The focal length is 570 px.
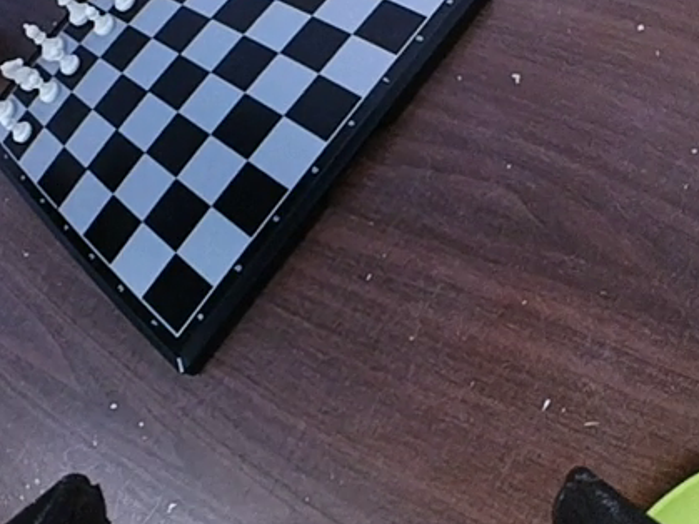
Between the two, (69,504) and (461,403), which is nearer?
(69,504)

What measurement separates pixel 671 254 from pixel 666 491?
113 mm

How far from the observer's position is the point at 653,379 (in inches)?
9.29

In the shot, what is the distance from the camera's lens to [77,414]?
0.302m

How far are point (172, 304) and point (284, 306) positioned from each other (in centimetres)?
5.9

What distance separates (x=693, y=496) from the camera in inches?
8.05

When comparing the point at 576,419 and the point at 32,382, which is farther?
the point at 32,382

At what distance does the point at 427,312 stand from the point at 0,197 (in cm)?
31.8

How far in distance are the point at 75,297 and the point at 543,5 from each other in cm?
33.6

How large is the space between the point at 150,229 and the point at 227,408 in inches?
4.20

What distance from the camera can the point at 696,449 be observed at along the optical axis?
22.2 cm

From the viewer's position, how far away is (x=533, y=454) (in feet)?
0.792

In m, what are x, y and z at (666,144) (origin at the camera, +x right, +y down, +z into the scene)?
(0.167, -0.058, 0.262)

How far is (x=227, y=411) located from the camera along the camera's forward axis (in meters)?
0.281

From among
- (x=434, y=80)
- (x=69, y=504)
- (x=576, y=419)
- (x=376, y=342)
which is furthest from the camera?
(x=434, y=80)

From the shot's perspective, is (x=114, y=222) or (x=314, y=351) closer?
(x=314, y=351)

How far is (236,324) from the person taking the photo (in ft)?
0.952

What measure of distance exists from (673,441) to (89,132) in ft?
1.237

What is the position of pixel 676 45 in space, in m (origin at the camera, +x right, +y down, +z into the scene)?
(0.191, -0.119, 0.273)

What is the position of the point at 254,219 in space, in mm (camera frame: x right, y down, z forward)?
(-49, -22, 288)

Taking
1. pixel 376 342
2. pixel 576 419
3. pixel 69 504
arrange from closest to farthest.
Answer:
pixel 69 504 < pixel 576 419 < pixel 376 342

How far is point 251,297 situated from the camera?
28.7cm

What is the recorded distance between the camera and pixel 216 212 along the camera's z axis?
0.294m
